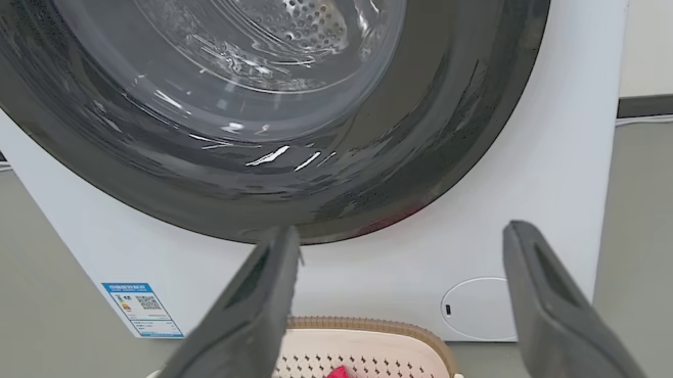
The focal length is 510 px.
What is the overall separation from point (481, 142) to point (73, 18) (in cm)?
35.9

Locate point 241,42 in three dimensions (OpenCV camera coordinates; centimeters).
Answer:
(-8.3, -13.0, 45.0)

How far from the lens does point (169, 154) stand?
476mm

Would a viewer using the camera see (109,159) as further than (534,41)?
Yes

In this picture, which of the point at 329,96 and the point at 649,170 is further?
the point at 649,170

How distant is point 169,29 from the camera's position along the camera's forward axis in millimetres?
456

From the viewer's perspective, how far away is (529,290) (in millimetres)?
85

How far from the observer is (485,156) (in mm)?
414

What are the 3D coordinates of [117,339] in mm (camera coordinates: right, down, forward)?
(-304, 211, 752)

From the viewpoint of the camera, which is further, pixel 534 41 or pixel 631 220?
pixel 631 220

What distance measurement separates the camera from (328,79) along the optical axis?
42.7 cm

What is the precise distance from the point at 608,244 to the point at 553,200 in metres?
0.294

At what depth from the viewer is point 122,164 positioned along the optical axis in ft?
1.593

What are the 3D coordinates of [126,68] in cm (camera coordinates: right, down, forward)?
(-18.8, -10.8, 46.6)

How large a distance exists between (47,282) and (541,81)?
2.798 ft

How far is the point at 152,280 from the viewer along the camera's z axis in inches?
24.52

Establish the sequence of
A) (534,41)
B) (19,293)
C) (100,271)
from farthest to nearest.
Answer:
(19,293)
(100,271)
(534,41)

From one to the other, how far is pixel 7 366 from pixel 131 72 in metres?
0.541

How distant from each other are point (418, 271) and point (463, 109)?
211 mm

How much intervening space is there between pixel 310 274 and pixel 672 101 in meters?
0.675

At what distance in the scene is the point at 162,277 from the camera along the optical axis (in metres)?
0.613

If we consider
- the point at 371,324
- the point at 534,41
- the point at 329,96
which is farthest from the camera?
the point at 371,324

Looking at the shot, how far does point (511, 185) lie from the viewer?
423mm
